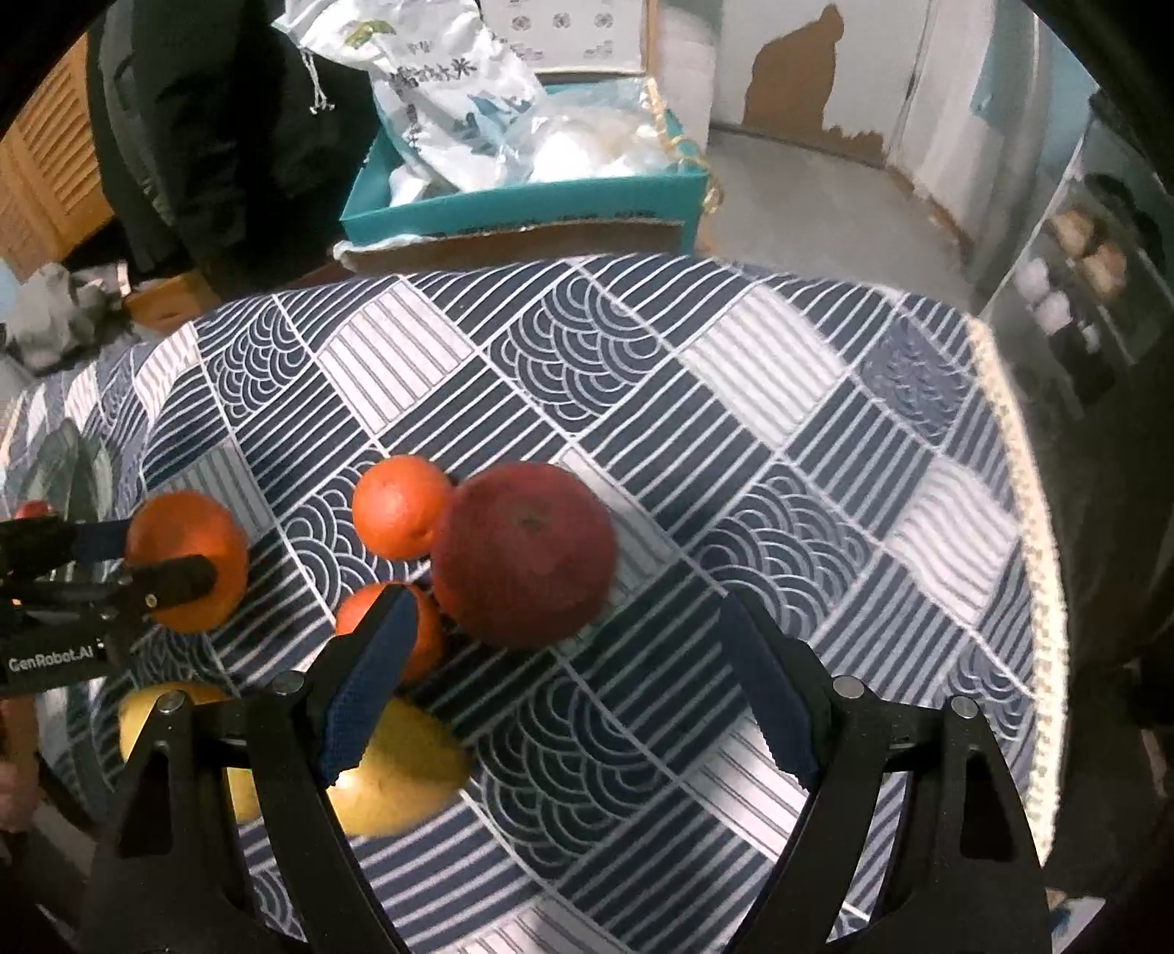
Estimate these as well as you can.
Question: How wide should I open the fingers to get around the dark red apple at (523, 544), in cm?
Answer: about 6.5 centimeters

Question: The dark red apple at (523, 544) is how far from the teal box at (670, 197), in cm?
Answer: about 36.5 centimeters

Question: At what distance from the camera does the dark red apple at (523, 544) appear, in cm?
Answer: about 14.4 centimeters

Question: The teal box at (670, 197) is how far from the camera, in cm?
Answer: about 35.4 centimeters

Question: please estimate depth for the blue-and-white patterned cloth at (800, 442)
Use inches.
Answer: about 8.3 inches

